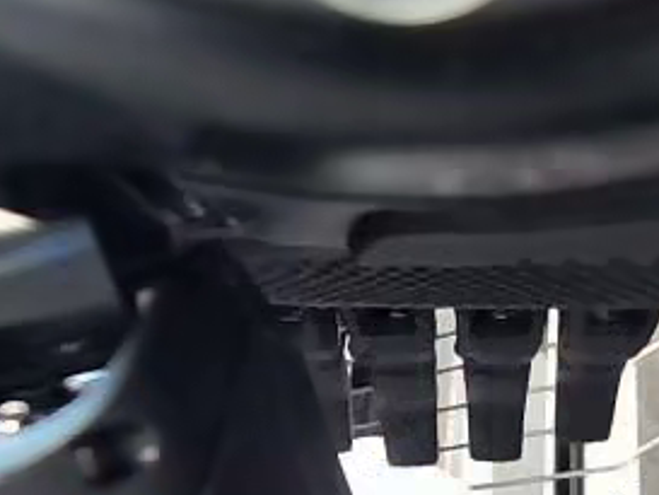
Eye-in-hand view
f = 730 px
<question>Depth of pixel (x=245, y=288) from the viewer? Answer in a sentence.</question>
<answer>From where the picture was taken, pixel (x=245, y=288) is about 7.0 cm away.</answer>
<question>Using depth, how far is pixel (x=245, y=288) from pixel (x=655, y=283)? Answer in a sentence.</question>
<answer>Measured in 3D, the distance from pixel (x=245, y=288) to pixel (x=655, y=283) is 4.9 cm.</answer>
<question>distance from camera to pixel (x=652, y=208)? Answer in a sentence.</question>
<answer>The photo places pixel (x=652, y=208) at a depth of 6.1 cm.</answer>
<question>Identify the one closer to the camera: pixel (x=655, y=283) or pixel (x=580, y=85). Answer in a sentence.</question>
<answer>Comparing pixel (x=655, y=283) and pixel (x=580, y=85), the smaller distance from the camera belongs to pixel (x=580, y=85).</answer>
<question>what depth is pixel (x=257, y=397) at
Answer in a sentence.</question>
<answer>Along the camera's viewing axis, pixel (x=257, y=397) is 6.7 cm out.</answer>
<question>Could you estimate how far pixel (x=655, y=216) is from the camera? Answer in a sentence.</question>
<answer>Pixel (x=655, y=216) has a depth from the camera of 6.1 cm.</answer>
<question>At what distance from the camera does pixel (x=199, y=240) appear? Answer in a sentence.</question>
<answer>The z-distance from the camera to pixel (x=199, y=240) is 6.7 cm.</answer>
